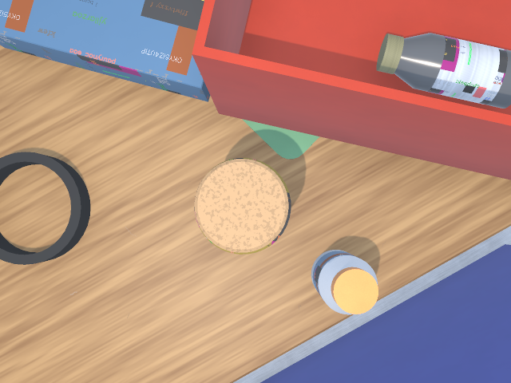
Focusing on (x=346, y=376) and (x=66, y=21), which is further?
(x=346, y=376)

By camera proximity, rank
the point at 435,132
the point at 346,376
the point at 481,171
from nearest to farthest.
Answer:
the point at 435,132 < the point at 481,171 < the point at 346,376

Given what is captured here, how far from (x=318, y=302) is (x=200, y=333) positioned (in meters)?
0.10

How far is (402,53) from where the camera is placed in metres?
0.41

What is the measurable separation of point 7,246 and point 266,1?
0.30 metres

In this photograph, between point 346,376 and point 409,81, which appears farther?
point 346,376

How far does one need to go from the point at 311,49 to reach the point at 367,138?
0.324ft

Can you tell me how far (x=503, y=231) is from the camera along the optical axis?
116.7 cm

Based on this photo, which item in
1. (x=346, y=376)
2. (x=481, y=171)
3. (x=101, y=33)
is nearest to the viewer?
(x=101, y=33)

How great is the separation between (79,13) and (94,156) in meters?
0.12

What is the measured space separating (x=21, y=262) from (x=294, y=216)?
22.8cm

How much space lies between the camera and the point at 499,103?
0.41 metres

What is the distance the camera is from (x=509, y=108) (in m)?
0.44

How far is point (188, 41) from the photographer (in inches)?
15.79

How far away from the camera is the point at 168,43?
40.1 centimetres

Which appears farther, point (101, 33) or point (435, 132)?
point (101, 33)

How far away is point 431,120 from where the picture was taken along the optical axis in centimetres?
30.4

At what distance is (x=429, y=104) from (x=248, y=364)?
10.71 inches

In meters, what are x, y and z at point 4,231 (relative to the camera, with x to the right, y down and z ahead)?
(-0.216, 0.035, 0.449)

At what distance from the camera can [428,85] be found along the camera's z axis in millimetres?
414

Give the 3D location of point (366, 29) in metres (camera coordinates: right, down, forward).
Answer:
(0.096, -0.139, 0.447)

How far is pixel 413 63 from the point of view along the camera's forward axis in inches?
16.03

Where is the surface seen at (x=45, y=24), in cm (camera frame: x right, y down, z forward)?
(-16.2, -12.9, 40.3)
